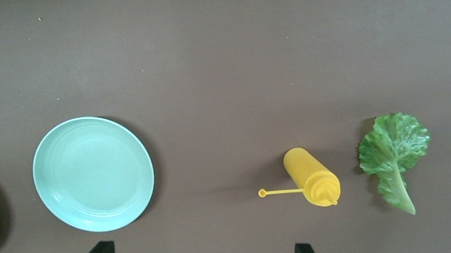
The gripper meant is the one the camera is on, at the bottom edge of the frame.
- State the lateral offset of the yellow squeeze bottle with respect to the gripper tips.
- right 5.0 inches
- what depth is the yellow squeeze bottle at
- 15.1 inches
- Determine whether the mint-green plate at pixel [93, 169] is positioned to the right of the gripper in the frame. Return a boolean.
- false
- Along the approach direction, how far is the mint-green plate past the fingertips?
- 14.1 inches
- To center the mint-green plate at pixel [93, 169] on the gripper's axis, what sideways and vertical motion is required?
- left 8.5 inches, then down 1.3 inches
